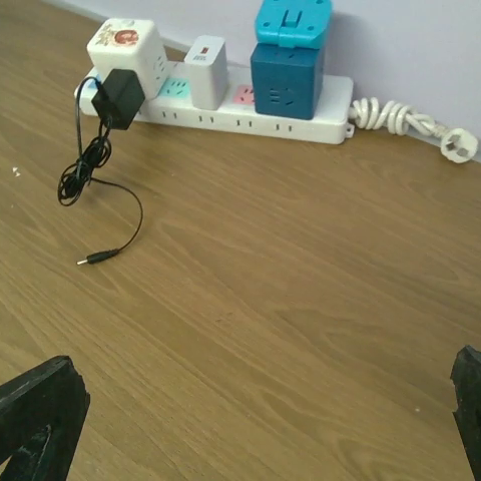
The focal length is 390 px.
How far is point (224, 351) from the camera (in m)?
0.29
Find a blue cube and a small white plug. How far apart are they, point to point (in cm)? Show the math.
Blue cube: at (291, 60), depth ≈ 34.0 cm
Small white plug: at (207, 70), depth ≈ 36.3 cm
Difference across the image ≈ 7.6 cm
Depth difference = 36.3 − 34.0 = 2.3 cm
Straight-line distance = √(difference across the image² + depth difference²) = √(7.6² + 2.3²) = 7.9 cm
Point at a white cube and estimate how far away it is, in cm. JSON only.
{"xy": [127, 50], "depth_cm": 36.6}
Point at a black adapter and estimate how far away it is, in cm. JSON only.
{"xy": [117, 97], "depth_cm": 36.3}
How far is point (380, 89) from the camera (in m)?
0.42
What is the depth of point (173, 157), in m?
0.41
